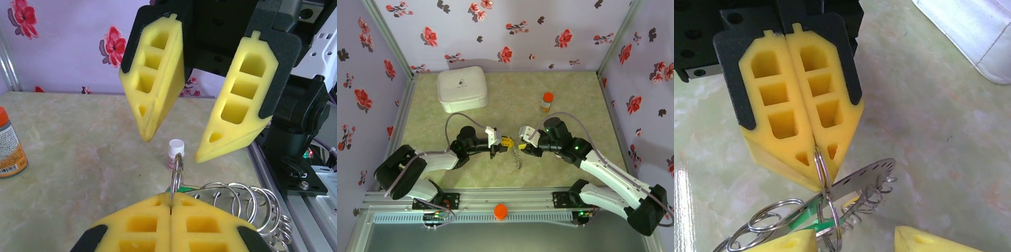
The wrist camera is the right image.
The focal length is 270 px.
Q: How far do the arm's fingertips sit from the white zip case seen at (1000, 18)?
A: approximately 37.5 cm
